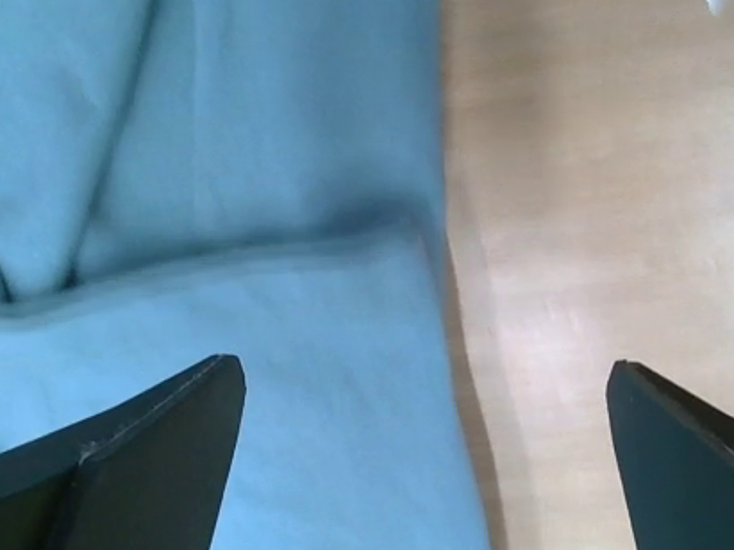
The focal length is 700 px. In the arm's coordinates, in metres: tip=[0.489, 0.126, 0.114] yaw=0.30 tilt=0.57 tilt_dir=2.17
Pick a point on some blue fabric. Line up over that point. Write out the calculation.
Blue fabric: pixel (150, 74)
Spot straight below the gripper: (476, 251)
Gap right in the image ≈ -0.109 m
Gap up in the image ≈ 0.056 m
Image right, in the arm's axes = (cos(yaw), sin(yaw)) = (cos(0.30), sin(0.30)) = (0.955, 0.296)
Image up, in the arm's axes = (-sin(yaw), cos(yaw)) = (-0.296, 0.955)
Move = gap right * image right + gap up * image up = -0.109 * (0.955, 0.296) + 0.056 * (-0.296, 0.955) = (-0.121, 0.021) m
Target = tip + move = (0.489, 0.126) + (-0.121, 0.021) = (0.368, 0.147) m
Length of the move = sqrt((-0.121)^2 + 0.021^2) = 0.123 m
Lined up already (within 0.02 m)? 0.123 >= 0.02, so no
